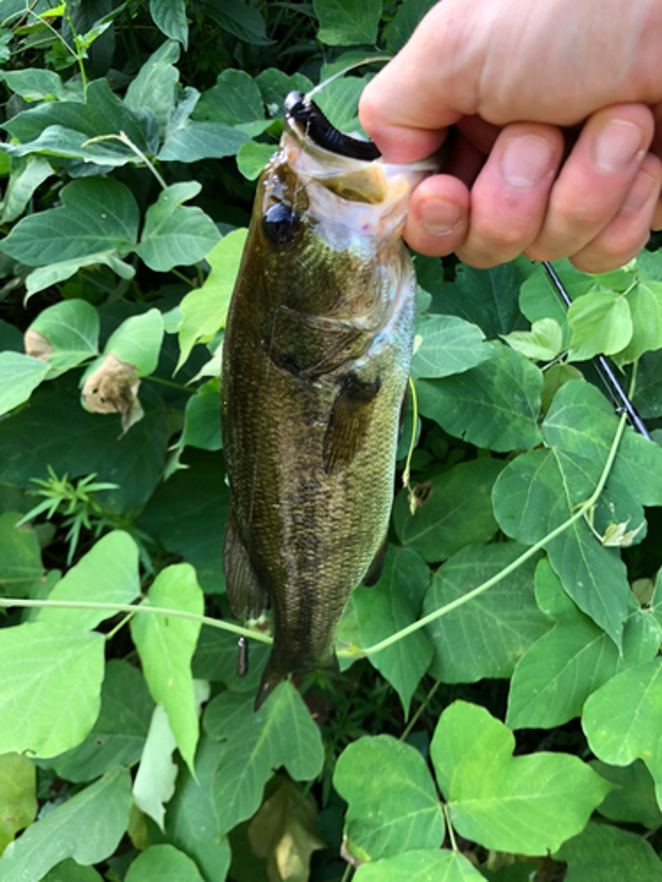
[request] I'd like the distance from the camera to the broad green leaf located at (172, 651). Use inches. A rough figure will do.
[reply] 16
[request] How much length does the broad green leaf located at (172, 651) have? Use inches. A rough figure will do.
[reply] 4
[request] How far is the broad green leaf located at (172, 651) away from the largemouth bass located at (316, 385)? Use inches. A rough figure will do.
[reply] 7
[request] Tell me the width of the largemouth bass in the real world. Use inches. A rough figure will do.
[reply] 3
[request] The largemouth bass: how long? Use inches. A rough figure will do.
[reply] 9
